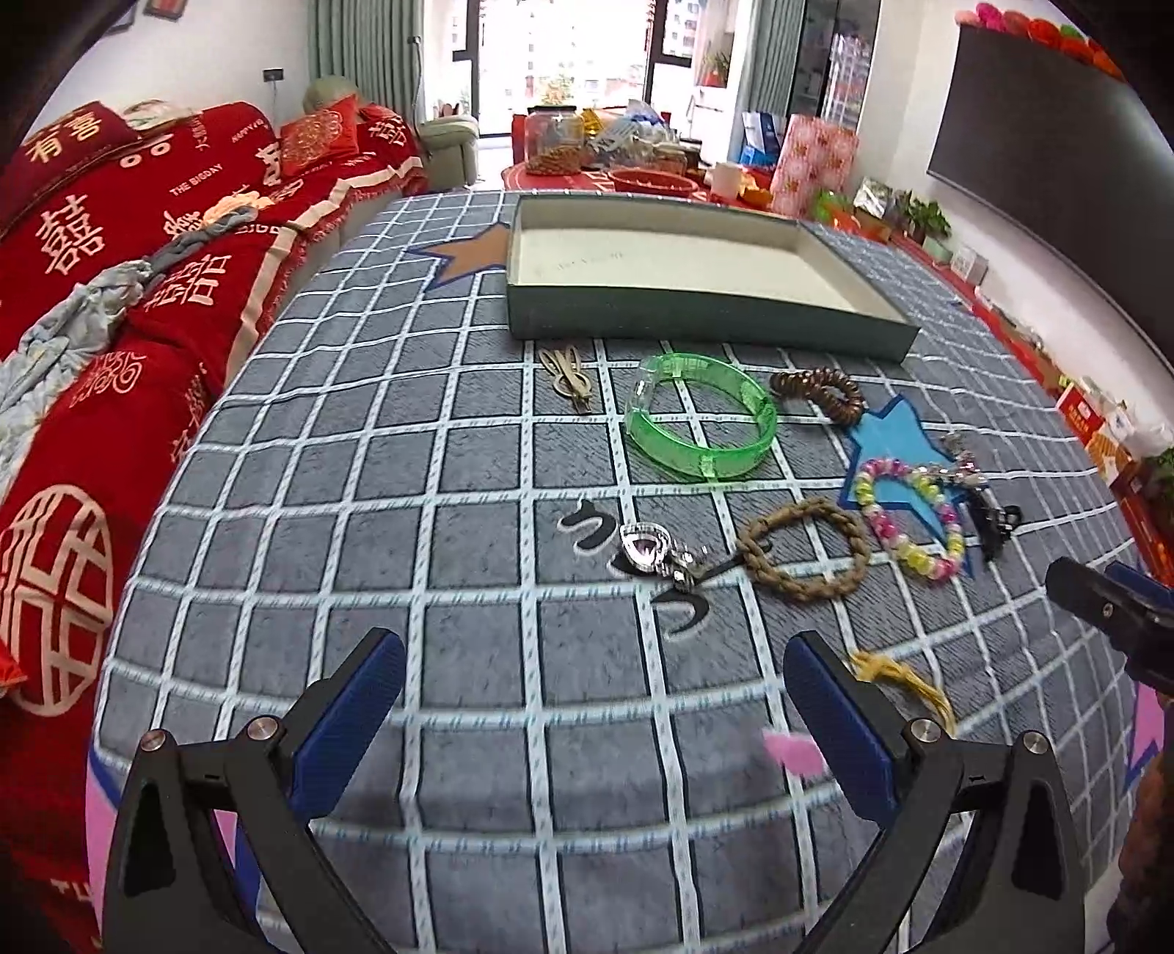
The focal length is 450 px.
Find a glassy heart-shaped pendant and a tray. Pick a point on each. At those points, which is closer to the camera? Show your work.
Glassy heart-shaped pendant: at (646, 544), depth ≈ 16.4 cm
Tray: at (596, 266), depth ≈ 30.9 cm
Depths: 16.4 < 30.9
Closer: glassy heart-shaped pendant
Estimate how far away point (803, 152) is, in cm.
176.9
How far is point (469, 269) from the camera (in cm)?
30.7
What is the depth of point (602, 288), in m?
0.223
